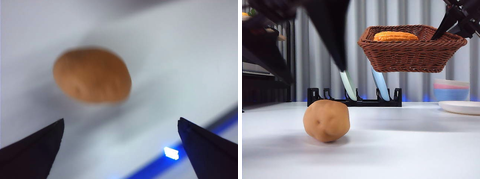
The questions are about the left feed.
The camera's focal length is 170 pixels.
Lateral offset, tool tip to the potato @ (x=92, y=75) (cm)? left by 2.9 cm
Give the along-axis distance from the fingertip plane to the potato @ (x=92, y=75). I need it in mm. 48 mm
